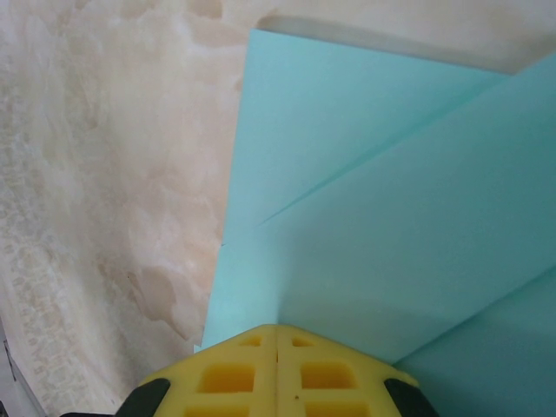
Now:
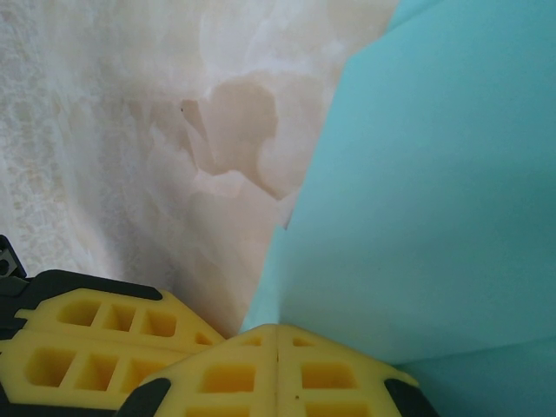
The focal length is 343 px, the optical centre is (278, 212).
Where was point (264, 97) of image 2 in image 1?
[167, 281]
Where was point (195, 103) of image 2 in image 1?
[134, 275]
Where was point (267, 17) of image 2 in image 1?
[159, 239]
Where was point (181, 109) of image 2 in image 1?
[127, 276]
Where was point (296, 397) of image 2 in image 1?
on the gripper
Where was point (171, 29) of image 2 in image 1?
[114, 228]
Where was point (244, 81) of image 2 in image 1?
[156, 269]
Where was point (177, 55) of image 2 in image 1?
[120, 244]
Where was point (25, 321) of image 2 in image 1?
out of view
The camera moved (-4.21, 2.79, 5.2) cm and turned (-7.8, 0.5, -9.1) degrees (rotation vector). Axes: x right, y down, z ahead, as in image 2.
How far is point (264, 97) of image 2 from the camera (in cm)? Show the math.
Same point in image 1: (167, 281)
Lens distortion: small
With the camera's turn undone = (167, 281) rotated by (7.8, -0.5, 9.1) degrees = (160, 215)
Disparity in y = 215 − 97 = 118 px
Pixels from centre = 215 − 212 = 3 px
Depth = (focal length × move down − pixels from centre × move ahead) / disparity = (343 × 2.79 − 3 × 5.2) / 118 = (956.97 − 15.6) / 118 = 941.37 / 118 = 8.0 cm
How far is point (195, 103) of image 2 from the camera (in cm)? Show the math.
Same point in image 1: (134, 275)
Lens distortion: small
With the camera's turn undone = (134, 275) rotated by (7.8, -0.5, 9.1) degrees = (128, 204)
Disparity in y = 204 − 103 = 101 px
Pixels from centre = 204 − 212 = -8 px
Depth = (focal length × move down − pixels from centre × move ahead) / disparity = (343 × 2.79 − (-8) × 5.2) / 101 = (956.97 − (-41.6)) / 101 = 998.57 / 101 = 9.9 cm
